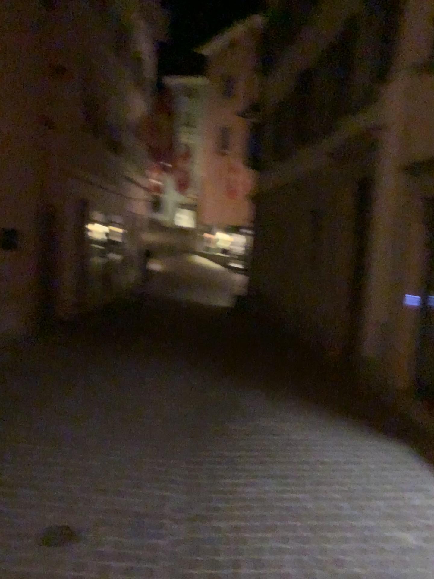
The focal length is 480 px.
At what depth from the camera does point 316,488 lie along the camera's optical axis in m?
3.22

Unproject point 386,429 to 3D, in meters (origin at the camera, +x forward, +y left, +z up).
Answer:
(4.30, -1.51, -1.30)

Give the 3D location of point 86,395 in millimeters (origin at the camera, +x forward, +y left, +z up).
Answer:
(4902, 1317, -1139)

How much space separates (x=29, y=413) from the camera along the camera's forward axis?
4.34m

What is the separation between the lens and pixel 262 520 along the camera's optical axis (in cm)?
286

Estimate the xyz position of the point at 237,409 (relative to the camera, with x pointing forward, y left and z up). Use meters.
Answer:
(4.79, -0.21, -1.25)

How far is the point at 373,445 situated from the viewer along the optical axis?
3.94m

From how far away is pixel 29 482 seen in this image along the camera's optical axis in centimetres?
316

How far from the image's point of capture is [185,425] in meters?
4.34

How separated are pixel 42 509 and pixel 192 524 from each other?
887 millimetres

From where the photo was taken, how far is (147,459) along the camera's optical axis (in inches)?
143

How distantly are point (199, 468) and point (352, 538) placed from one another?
3.97ft

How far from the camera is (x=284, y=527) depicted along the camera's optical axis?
279 cm

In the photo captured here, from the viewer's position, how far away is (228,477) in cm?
338
